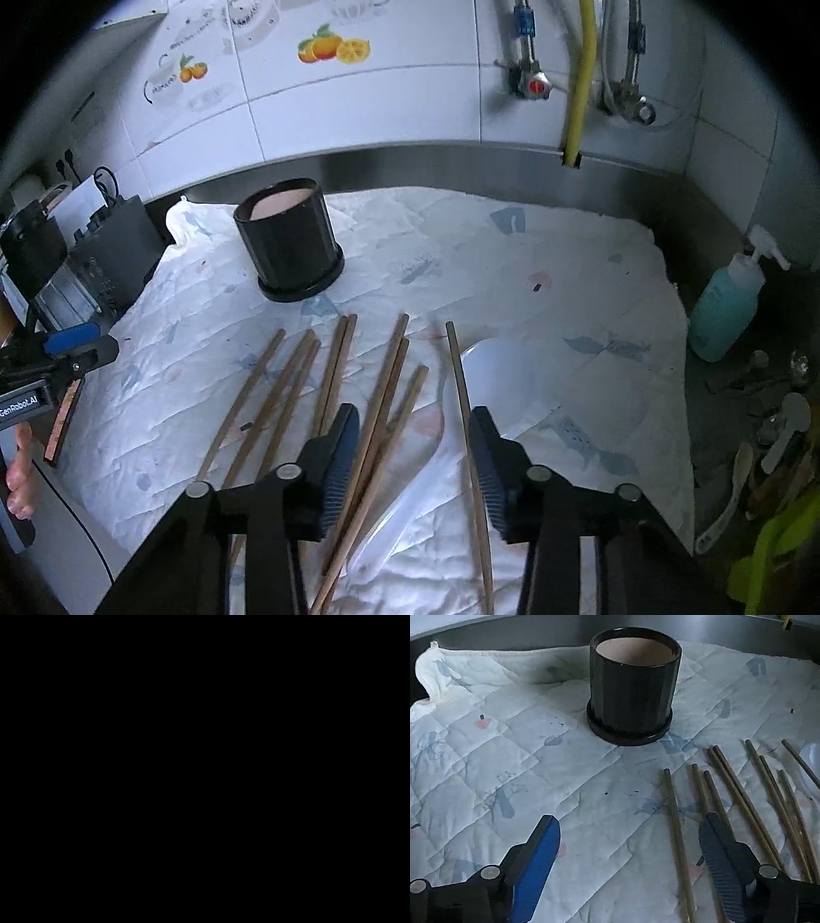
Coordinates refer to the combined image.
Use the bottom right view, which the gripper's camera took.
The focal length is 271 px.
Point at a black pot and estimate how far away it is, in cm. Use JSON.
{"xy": [633, 690], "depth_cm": 27.6}
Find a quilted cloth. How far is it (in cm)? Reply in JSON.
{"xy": [474, 776], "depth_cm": 28.0}
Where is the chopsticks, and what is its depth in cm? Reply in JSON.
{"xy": [682, 863], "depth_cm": 23.1}
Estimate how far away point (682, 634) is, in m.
0.42
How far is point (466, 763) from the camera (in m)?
0.29
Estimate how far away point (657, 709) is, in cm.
30.8
